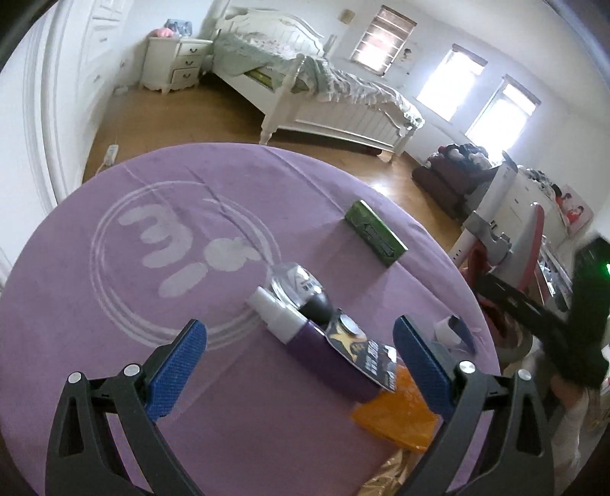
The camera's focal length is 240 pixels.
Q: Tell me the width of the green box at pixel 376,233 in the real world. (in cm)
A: Just about 3.2 cm.
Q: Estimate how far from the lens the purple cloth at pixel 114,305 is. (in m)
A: Around 0.111 m.
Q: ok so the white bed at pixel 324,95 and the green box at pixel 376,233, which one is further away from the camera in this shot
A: It would be the white bed.
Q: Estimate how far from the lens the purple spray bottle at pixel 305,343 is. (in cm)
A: Estimated at 13.7 cm.
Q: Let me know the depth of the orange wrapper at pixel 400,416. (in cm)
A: It's roughly 12.4 cm from the lens.
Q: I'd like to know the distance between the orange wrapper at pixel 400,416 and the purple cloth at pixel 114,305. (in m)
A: Around 0.203 m.
